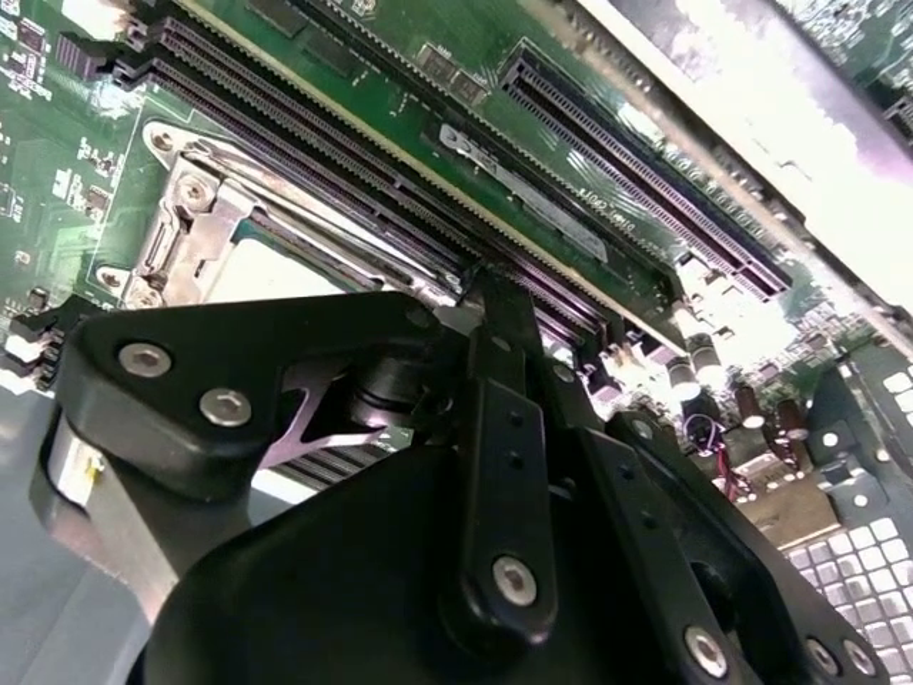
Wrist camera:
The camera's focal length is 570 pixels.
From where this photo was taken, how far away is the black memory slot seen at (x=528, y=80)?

4.5 inches

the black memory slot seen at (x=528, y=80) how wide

0.4 inches

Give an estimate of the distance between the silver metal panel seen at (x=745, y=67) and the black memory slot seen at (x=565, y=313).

4.5 inches

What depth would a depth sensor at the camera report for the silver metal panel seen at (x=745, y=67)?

2.2 inches

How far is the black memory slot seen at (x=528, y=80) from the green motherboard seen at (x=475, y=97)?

0.7 inches

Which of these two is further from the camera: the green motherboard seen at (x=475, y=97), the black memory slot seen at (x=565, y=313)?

the black memory slot

